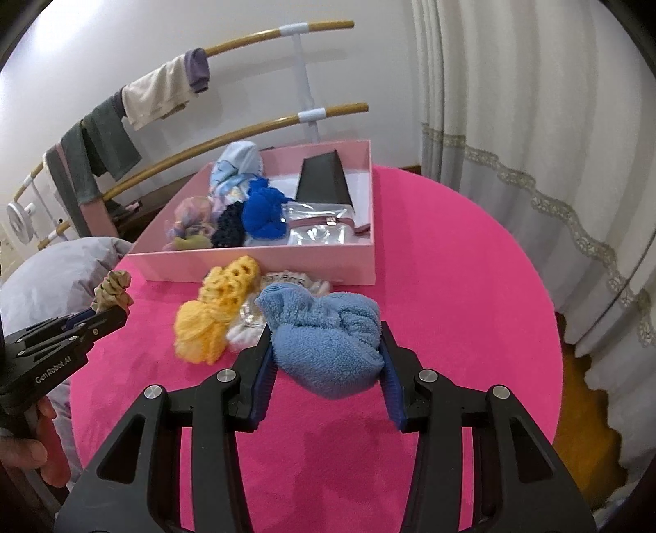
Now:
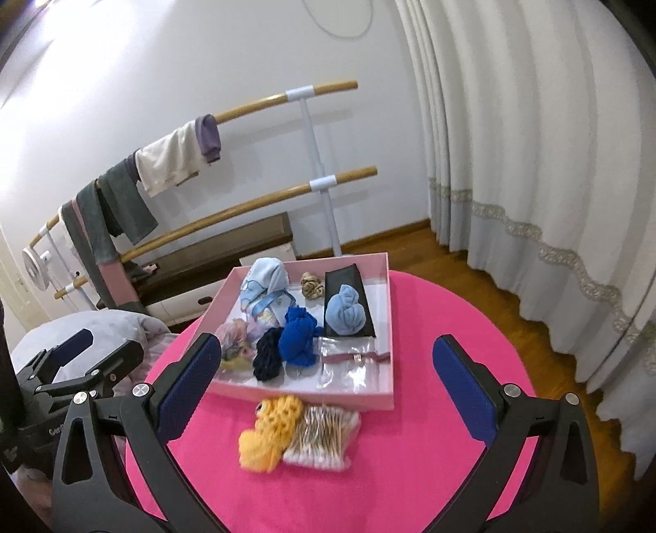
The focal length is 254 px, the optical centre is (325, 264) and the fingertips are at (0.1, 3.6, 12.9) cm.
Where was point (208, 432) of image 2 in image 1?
[153, 322]
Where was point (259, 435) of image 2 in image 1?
[200, 303]
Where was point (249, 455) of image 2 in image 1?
[184, 332]
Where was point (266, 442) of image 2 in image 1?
[207, 313]
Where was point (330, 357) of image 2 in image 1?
[299, 221]
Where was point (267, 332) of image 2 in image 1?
[231, 204]
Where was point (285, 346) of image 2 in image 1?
[249, 215]
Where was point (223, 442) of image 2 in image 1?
[165, 332]
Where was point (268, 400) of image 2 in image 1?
[219, 267]
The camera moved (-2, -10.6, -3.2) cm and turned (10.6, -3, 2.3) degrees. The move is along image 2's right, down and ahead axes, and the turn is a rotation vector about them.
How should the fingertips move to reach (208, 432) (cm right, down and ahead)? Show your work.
Match in image 1: (153, 322)
Lens distortion: too large to triangulate
Depth ≈ 24.9 cm
Right of the camera ≈ -15.1 cm
Down from the camera ≈ 21.8 cm
Offset = (right, down, depth) - fingertips = (-15.1, 21.8, 24.9) - (0.1, 3.6, 12.9) = (-15.2, 18.2, 12.0) cm
Between the fingers? no
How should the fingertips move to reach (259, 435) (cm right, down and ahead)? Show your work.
Match in image 1: (200, 303)
Lens distortion: too large to triangulate
Depth ≈ 20.8 cm
Right of the camera ≈ -6.6 cm
Down from the camera ≈ 17.3 cm
Offset = (right, down, depth) - fingertips = (-6.6, 17.3, 20.8) - (0.1, 3.6, 12.9) = (-6.7, 13.7, 7.9) cm
Between the fingers? no
